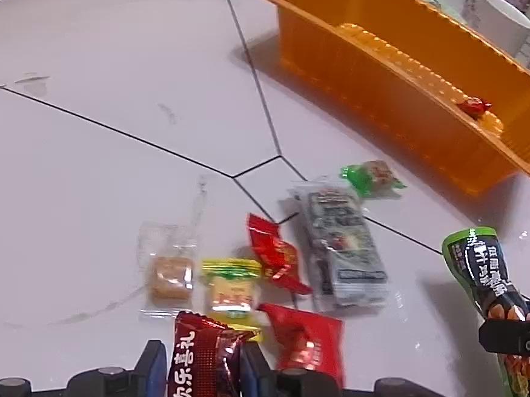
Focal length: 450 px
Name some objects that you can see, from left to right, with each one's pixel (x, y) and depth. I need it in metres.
- yellow candy packet: [231, 282], 0.238 m
- red candy wrapper: [278, 258], 0.239 m
- red candy wrapper: [308, 341], 0.203 m
- gray snack packet: [347, 270], 0.241 m
- green wrapped candy: [371, 178], 0.298 m
- red candy wrapper: [475, 108], 0.382 m

